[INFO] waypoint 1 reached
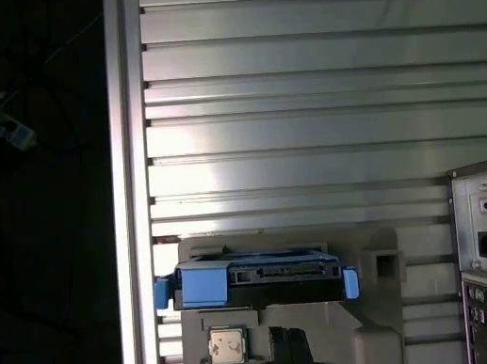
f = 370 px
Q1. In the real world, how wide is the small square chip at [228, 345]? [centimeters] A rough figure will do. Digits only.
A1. 4

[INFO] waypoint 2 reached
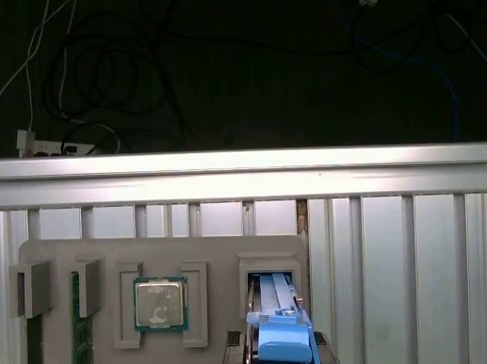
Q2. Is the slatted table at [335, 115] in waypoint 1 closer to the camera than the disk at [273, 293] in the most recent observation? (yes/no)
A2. no

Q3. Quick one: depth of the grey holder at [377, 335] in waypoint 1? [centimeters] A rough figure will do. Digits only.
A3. 23

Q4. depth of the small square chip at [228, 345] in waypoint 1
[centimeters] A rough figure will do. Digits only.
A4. 35

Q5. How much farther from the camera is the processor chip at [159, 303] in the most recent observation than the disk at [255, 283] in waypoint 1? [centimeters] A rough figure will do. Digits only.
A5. 4

